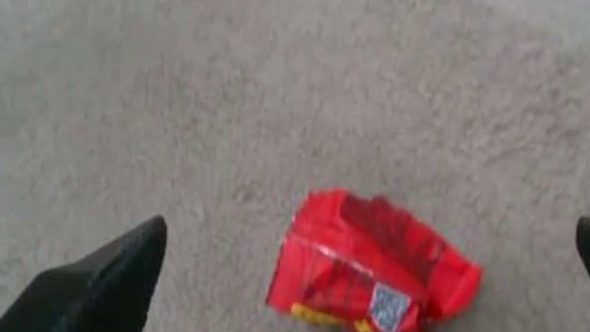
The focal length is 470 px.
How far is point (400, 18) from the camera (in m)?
0.24
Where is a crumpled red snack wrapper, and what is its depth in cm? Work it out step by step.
Location: (367, 280)
Edge pixels: (285, 233), (457, 313)
Span in pixels = sqrt((457 - 285)**2 + (313 - 233)**2) = 190 px
Physical span ~ 7.1 cm
Depth = focal length * physical span / span in pixels = 470 * 7.1 / 190 = 17.6 cm
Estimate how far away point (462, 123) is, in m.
0.22
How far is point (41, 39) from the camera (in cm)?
25.5
